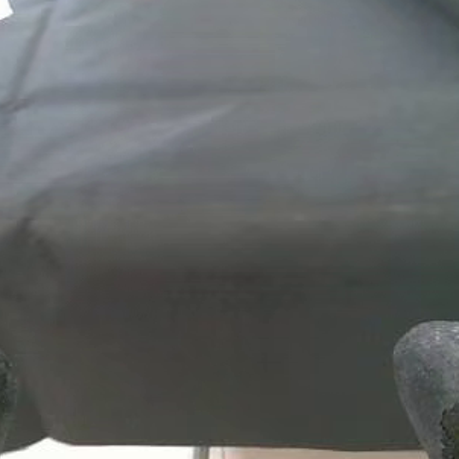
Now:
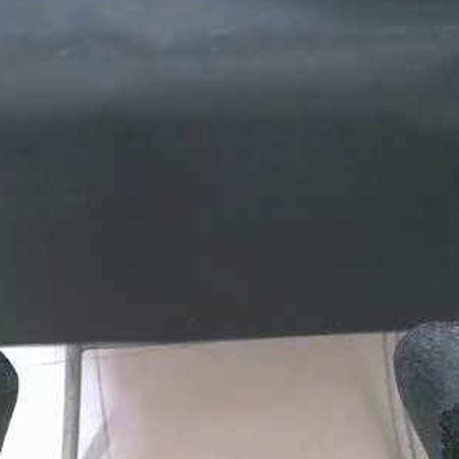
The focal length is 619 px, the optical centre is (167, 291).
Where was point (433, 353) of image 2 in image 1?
on the gripper
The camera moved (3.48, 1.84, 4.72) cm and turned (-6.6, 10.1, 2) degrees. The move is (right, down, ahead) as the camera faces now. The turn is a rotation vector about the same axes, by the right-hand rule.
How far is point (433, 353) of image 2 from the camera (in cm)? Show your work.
Match in image 1: it moves with the camera, so can't triangulate
Depth by eye ≈ 8.8 cm
